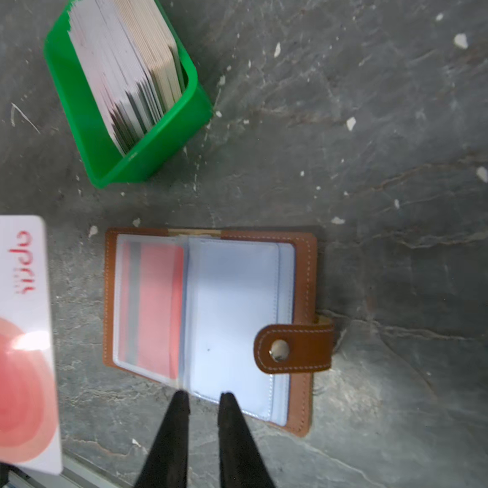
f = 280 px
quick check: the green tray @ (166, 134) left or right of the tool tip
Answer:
It's left for the green tray @ (166, 134).
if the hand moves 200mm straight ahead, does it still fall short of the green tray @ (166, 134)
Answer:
nope
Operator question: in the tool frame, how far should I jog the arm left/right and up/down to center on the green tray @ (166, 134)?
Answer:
Shift 21mm left and 65mm up.
